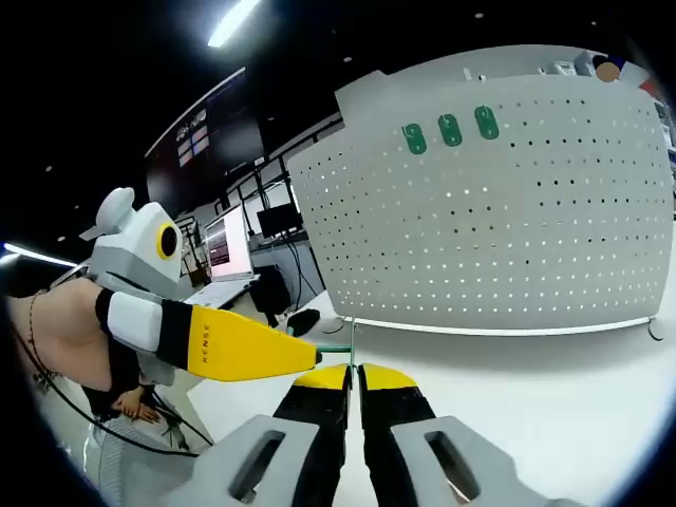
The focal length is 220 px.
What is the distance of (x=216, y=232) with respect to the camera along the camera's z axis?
2.428 feet

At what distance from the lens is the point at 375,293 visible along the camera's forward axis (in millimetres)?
416

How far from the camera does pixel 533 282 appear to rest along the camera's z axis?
0.236 metres

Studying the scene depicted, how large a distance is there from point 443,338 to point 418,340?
44 mm

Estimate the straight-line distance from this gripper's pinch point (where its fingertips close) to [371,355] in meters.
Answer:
0.262

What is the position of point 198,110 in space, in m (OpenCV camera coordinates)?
(-0.504, -0.491, 0.479)

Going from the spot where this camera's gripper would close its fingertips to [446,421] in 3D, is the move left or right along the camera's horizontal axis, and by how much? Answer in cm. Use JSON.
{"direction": "right", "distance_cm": 1.9}

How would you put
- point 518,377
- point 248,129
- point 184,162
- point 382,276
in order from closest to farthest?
1. point 518,377
2. point 382,276
3. point 248,129
4. point 184,162

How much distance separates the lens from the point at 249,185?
485.9cm

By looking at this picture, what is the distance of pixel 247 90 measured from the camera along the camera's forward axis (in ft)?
1.485

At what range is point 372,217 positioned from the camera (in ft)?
1.170

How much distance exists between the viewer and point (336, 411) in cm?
6.3

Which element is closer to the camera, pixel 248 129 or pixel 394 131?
pixel 394 131

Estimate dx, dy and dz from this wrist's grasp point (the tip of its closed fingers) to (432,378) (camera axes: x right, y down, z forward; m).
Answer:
(0.104, 0.114, 0.143)

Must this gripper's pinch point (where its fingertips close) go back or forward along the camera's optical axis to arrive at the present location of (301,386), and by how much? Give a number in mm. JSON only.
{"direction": "back", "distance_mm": 51}

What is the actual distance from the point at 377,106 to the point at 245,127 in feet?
8.708

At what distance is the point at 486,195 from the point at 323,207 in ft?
0.924

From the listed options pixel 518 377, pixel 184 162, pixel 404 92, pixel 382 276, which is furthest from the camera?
pixel 404 92

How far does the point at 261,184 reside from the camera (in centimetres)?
472.0

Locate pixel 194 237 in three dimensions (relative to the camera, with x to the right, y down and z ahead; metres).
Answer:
(-2.674, -0.381, 3.131)

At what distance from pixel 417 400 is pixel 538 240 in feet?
0.905

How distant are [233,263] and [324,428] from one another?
751 mm

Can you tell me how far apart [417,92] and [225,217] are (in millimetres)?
2730

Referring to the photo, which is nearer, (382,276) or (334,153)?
(334,153)

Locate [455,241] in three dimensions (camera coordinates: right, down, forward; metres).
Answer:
(0.147, -0.025, 0.290)

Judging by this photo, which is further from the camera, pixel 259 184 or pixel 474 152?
pixel 259 184

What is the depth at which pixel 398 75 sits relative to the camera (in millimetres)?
2126
